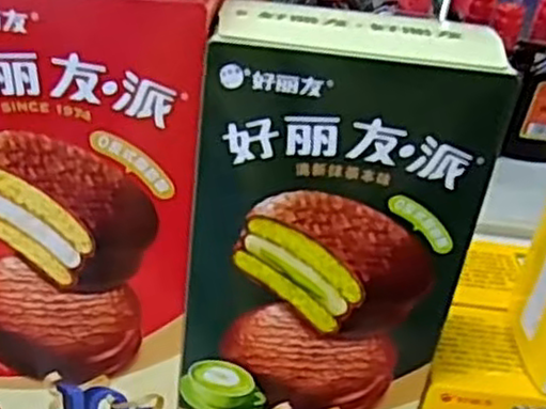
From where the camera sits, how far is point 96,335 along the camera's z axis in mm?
340

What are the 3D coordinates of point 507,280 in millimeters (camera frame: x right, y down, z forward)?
(124, 41, 417)

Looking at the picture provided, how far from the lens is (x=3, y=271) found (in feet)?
1.058

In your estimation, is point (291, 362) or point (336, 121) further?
point (291, 362)

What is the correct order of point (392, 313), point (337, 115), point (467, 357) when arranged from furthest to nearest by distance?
1. point (467, 357)
2. point (392, 313)
3. point (337, 115)

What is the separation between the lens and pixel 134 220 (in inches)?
12.22

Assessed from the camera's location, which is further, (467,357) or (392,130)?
(467,357)

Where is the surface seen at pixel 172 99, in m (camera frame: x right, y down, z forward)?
(-0.038, -0.040, 0.287)

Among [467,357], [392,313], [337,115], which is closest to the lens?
[337,115]

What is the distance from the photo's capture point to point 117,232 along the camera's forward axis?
1.025 ft

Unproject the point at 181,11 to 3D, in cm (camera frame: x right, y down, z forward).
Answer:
(-3.3, -6.9, 27.1)

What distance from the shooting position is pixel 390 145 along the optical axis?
0.943ft

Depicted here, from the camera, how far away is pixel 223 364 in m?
0.345

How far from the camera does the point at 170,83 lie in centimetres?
28.4

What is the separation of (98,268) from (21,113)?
0.246 ft

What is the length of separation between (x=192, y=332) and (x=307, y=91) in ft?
0.413

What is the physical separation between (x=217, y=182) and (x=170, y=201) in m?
0.022

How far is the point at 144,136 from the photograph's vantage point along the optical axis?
0.961 ft

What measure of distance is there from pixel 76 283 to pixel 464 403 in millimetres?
184

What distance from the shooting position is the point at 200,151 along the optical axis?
0.296 m

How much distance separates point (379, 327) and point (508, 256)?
0.455 ft

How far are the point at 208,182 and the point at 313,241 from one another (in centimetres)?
4.9

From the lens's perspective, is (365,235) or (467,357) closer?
(365,235)
